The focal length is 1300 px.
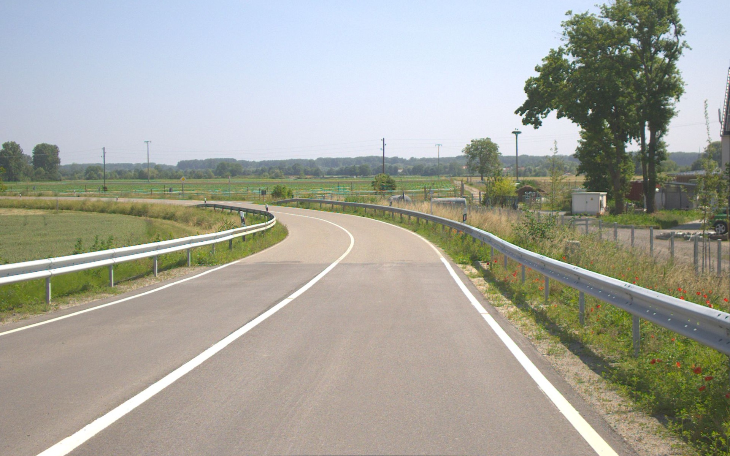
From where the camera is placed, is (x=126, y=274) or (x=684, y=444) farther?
(x=126, y=274)

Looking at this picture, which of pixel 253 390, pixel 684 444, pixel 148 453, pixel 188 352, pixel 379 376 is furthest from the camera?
pixel 188 352

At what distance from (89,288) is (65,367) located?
12813 millimetres

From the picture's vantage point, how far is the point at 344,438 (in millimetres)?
8603

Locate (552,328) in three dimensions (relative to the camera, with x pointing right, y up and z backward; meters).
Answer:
(2.48, -1.37, -17.04)

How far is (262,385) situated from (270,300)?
10.1 meters

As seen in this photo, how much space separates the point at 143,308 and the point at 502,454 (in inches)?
495

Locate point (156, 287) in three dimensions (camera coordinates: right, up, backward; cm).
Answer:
(-405, -126, -2561)

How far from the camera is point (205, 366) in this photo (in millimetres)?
12384

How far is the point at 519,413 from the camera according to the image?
390 inches

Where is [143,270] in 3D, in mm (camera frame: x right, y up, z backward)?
(-4981, -1066, -29660)

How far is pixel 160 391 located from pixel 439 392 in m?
2.37

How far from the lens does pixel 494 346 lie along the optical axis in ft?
48.2

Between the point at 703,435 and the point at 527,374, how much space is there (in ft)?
11.9

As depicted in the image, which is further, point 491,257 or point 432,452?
point 491,257

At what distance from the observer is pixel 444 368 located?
12.6 metres

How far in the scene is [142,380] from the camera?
11376 millimetres

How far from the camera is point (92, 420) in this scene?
9158 mm

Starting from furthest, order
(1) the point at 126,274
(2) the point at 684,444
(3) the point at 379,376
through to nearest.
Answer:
1. (1) the point at 126,274
2. (3) the point at 379,376
3. (2) the point at 684,444

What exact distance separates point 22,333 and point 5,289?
17.1 ft

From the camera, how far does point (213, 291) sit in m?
24.1

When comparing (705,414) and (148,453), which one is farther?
(705,414)

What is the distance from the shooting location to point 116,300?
2232 centimetres
